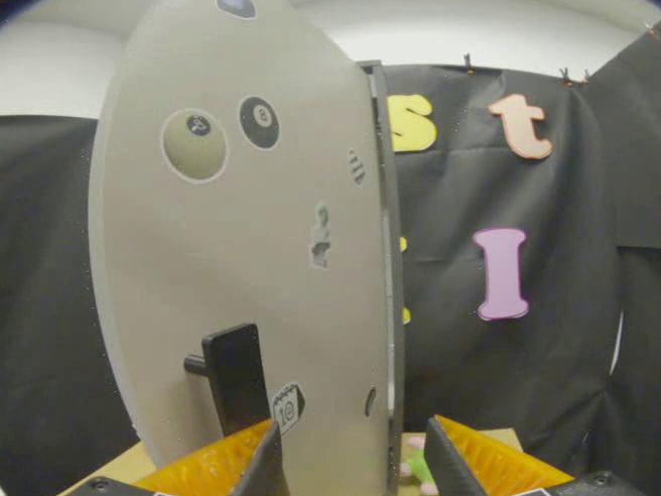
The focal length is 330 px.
[request] Give me the range from the camera to pixel column 473, row 320. Answer in a sentence.
[reply] From the lens, pixel column 473, row 320 is about 94.4cm away.
[request] Is pixel column 614, row 296 less than 160cm out from the lens? (Y/N)
[reply] Y.
[request] what depth is pixel column 489, row 289 at
Answer in a sentence.
[reply] Pixel column 489, row 289 appears at a camera distance of 93.6cm.
[request] Please report the distance between the lens and pixel column 555, row 404. Answer in a sentence.
[reply] Relative to the camera, pixel column 555, row 404 sits at a depth of 83.9cm.
[request] What's the camera depth reading for pixel column 605, row 316? Answer in a sentence.
[reply] The range from the camera to pixel column 605, row 316 is 81.8cm.
